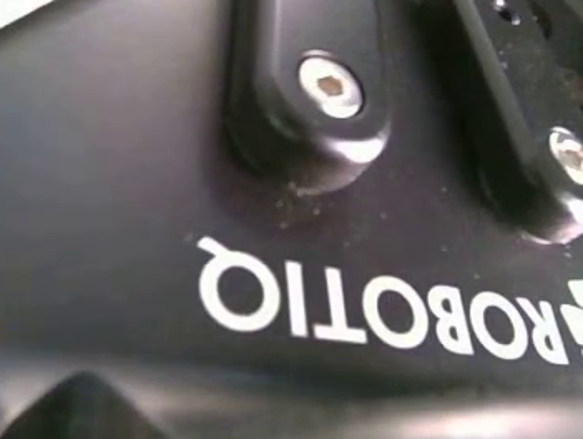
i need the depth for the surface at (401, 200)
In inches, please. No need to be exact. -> About 3 inches
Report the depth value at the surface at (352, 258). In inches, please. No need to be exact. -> About 3 inches
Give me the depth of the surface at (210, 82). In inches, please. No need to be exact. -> About 3 inches
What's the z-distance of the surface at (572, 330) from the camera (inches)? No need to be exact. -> About 3 inches
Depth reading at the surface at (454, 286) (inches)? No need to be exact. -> About 3 inches
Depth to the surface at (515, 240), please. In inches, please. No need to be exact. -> About 3 inches
